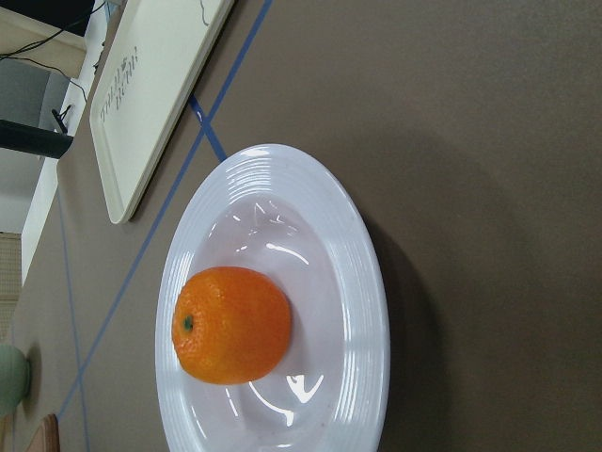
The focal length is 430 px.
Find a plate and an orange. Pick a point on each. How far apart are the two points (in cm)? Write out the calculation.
Plate: at (270, 212), depth ≈ 26.4 cm
Orange: at (230, 325), depth ≈ 23.1 cm
Difference in the image plane ≈ 6.4 cm
Depth difference = 26.4 - 23.1 = 3.3 cm
Straight-line distance = √(difference in the image plane² + depth difference²) = √(6.4² + 3.3²) = 7.2 cm
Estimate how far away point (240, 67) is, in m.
0.36
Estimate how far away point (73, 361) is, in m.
0.61
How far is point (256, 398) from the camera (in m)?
0.27
